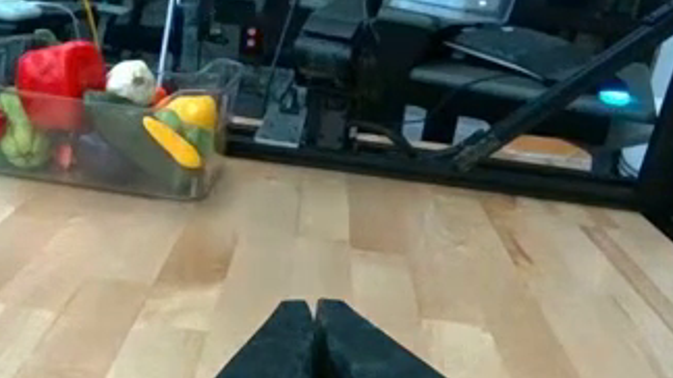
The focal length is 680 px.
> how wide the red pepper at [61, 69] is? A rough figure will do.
~8 centimetres.
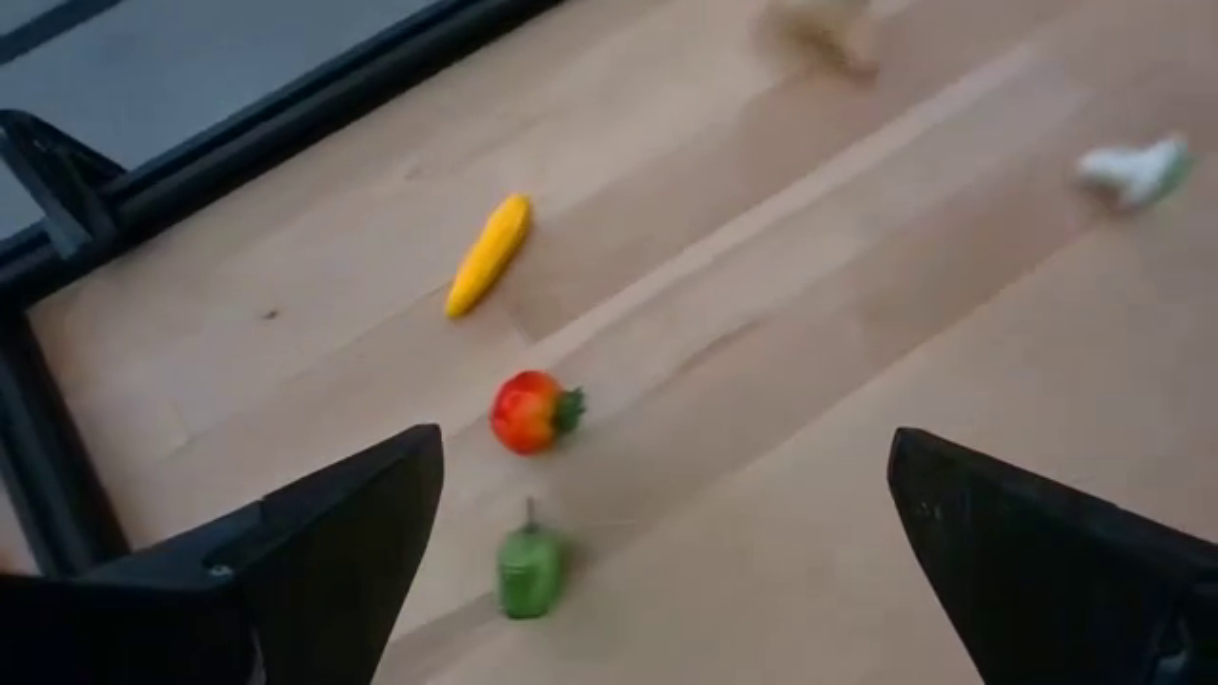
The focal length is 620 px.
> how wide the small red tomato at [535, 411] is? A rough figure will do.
~3 centimetres.
